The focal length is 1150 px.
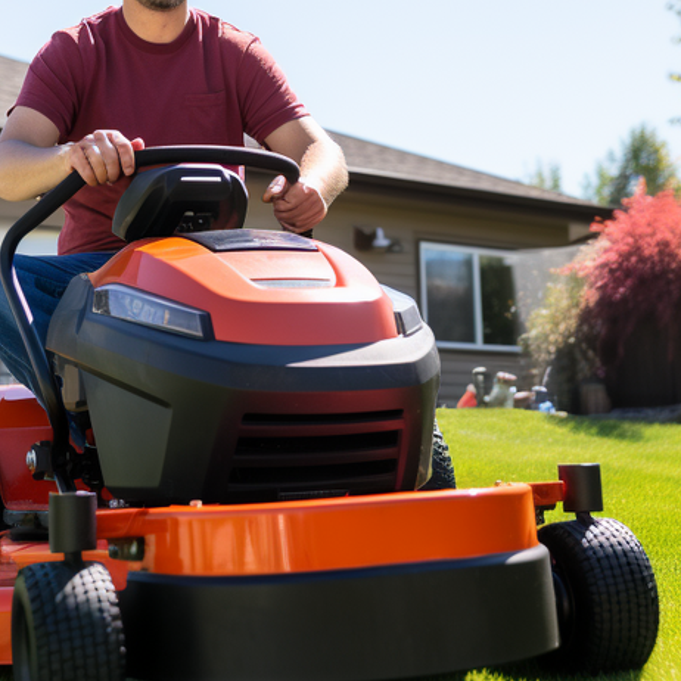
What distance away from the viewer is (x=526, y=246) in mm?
15544

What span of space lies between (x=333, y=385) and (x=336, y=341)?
0.10m

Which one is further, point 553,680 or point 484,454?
point 484,454

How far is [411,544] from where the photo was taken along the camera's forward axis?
194 cm

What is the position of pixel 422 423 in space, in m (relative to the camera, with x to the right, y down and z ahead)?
(0.16, 0.16, 2.24)

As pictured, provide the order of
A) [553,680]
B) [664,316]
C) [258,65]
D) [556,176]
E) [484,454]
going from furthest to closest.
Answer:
[556,176] > [664,316] > [484,454] > [258,65] > [553,680]

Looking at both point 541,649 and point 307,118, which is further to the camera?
point 307,118

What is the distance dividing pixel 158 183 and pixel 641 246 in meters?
10.0

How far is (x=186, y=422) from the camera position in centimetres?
206

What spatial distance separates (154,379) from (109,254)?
96 centimetres

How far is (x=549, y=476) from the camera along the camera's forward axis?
5.83m

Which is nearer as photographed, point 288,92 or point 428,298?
point 288,92

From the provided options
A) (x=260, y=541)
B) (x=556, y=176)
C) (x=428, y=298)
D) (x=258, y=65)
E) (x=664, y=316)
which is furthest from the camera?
(x=556, y=176)

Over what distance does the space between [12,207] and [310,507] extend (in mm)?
9825

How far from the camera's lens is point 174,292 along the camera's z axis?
85.4 inches

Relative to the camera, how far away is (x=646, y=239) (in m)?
11.9

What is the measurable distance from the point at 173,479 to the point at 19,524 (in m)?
1.02

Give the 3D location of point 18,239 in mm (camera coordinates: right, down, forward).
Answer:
(-746, -233, 2622)

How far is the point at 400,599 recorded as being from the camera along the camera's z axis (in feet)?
6.20

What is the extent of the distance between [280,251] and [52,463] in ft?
2.43

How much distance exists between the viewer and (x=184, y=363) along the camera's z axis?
6.77 feet

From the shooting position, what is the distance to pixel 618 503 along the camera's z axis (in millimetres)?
4900

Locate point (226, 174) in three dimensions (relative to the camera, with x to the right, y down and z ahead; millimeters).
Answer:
(-254, -369, 2544)
